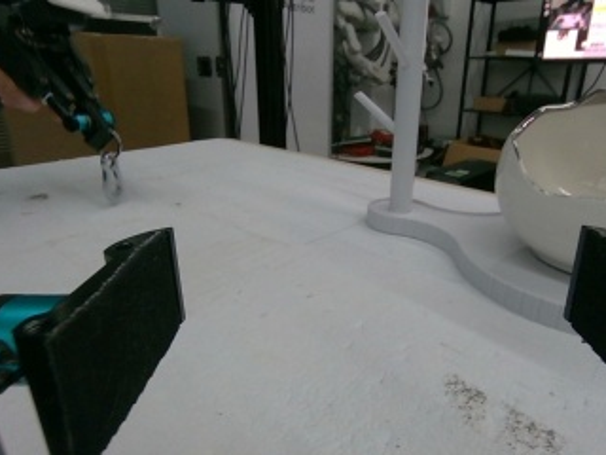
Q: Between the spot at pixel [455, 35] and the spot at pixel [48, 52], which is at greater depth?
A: the spot at pixel [455, 35]
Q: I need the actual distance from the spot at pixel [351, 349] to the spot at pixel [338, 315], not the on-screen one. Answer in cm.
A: 3.1 centimeters
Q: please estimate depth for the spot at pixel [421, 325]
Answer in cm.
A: 22.5 centimeters
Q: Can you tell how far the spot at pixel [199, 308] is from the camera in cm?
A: 24.8 centimeters
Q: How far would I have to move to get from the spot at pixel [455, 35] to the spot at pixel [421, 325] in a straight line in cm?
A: 361.4 centimeters
